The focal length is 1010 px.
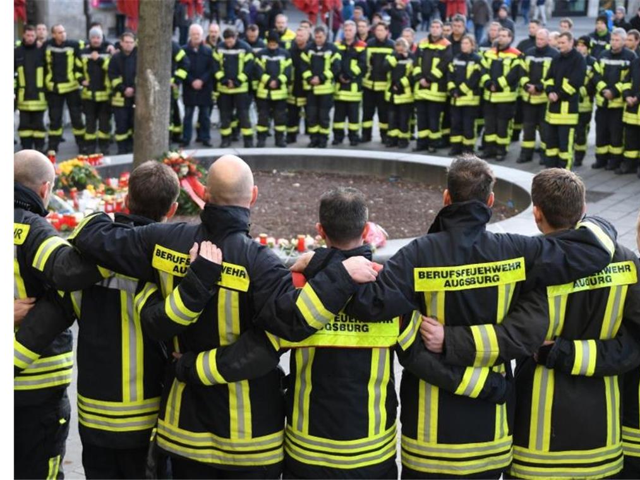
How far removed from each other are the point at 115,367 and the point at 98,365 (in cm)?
8

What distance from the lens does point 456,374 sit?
154 inches

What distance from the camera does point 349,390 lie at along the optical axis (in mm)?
3897

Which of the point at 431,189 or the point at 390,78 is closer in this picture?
the point at 431,189

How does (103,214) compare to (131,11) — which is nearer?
(103,214)

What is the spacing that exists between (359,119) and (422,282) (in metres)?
12.8

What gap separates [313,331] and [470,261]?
669 mm

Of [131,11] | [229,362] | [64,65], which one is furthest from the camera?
[131,11]

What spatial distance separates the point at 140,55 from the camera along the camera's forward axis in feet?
34.6

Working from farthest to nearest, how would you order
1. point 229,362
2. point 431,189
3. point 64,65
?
point 64,65
point 431,189
point 229,362

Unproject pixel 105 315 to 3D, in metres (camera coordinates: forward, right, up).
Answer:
(4.23, -0.90, -0.31)

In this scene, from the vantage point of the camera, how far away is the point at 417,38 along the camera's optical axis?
30.5 m

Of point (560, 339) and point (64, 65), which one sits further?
point (64, 65)

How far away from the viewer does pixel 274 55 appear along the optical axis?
1504 cm

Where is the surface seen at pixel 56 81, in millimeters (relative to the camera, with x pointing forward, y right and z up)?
(14910, -3864, 2331)

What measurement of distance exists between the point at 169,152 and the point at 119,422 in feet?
22.0

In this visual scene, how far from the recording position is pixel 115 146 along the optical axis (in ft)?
51.8

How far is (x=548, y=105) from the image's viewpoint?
44.7 ft

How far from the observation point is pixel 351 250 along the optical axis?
12.7ft

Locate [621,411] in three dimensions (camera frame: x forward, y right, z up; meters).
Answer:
(4.24, 1.27, -0.72)

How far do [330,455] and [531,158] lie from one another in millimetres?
11215

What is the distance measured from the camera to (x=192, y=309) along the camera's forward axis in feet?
12.5

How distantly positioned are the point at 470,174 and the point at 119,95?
11401mm
